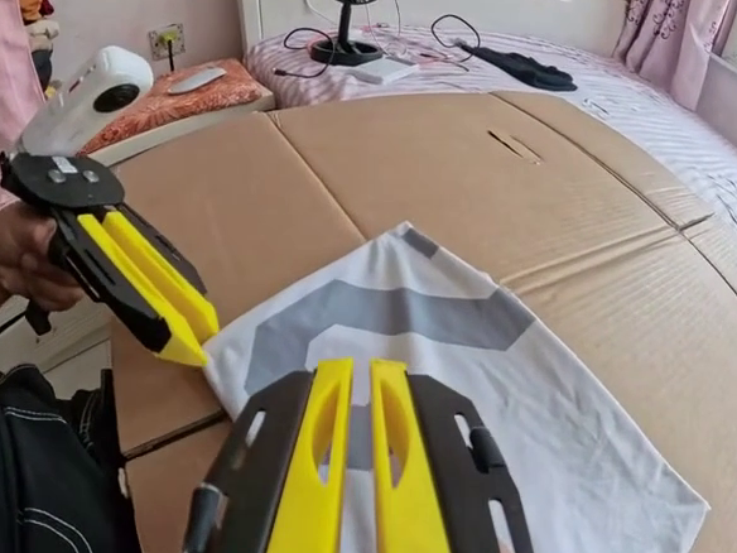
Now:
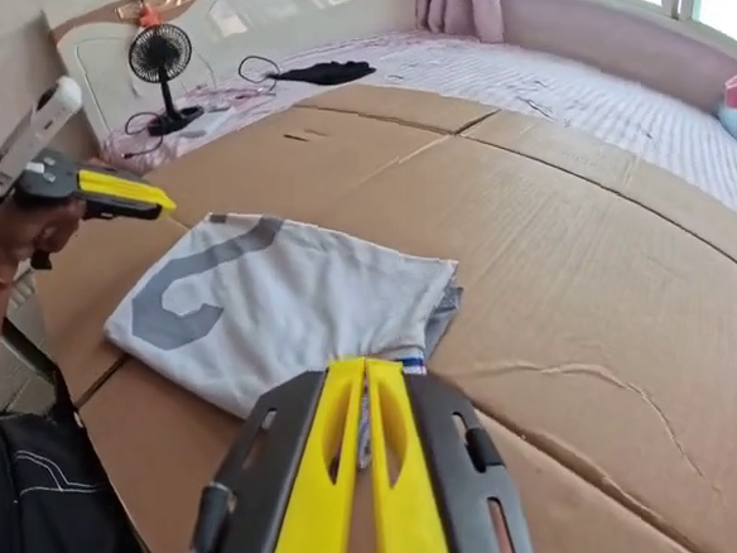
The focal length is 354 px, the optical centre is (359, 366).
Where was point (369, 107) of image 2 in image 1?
[580, 138]
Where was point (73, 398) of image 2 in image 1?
[127, 435]
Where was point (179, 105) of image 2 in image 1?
[354, 37]
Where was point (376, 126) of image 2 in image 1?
[598, 175]
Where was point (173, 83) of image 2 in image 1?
[357, 10]
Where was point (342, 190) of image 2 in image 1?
[570, 263]
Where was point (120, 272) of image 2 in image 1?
[239, 245]
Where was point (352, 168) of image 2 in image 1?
[579, 230]
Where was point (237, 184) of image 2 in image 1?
[429, 180]
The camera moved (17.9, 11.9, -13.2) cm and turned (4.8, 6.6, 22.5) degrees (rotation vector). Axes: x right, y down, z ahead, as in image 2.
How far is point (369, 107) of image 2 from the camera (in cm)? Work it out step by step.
Match in image 1: (580, 138)
Lens distortion: too large to triangulate
Estimated depth ≈ 82.0 cm
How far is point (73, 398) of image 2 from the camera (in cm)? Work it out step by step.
Match in image 1: (127, 435)
Lens distortion: too large to triangulate
Estimated depth ≈ 36.9 cm
